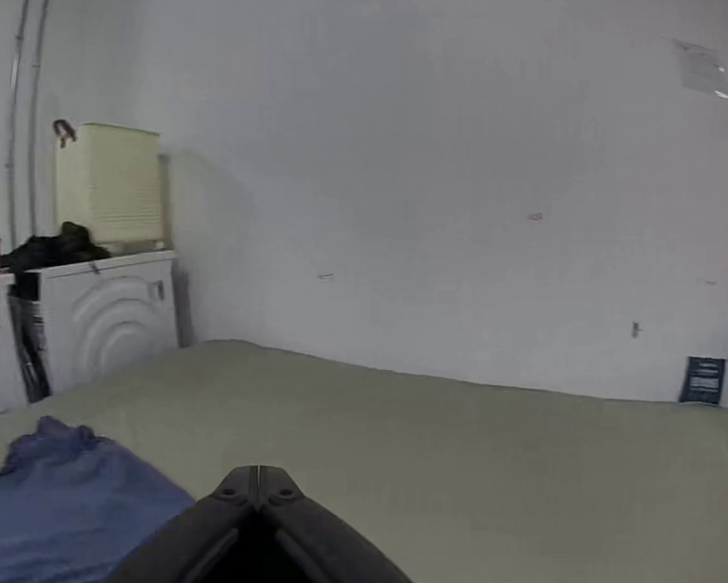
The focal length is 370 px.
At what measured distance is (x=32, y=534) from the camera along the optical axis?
281mm

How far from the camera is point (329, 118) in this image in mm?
1119

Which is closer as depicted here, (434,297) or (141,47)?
(434,297)

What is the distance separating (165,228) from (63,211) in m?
0.456

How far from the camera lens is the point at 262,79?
1161mm

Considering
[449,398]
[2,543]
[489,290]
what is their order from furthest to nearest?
[489,290] → [449,398] → [2,543]

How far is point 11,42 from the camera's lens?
0.980 metres

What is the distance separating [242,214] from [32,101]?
141.5 centimetres

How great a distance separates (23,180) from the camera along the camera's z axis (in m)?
1.220

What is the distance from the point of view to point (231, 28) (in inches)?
45.61

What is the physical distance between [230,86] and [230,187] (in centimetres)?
40.8

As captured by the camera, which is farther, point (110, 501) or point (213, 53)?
point (213, 53)

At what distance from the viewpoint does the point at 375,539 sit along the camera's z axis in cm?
43.3

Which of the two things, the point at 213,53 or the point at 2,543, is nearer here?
the point at 2,543

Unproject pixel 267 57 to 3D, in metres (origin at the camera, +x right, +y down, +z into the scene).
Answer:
(-0.295, -0.854, 1.139)

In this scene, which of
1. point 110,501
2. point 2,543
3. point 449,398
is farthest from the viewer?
point 449,398

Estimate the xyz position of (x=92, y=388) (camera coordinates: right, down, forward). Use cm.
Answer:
(-72.1, 26.7, 78.0)

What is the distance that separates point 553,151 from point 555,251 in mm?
276

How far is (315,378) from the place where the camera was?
1022 millimetres

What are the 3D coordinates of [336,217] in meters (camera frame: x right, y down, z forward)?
(-0.083, -0.236, 1.169)

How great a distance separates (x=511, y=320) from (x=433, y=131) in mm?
585

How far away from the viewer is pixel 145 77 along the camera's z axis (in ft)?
4.360

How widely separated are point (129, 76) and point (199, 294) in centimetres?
118.8
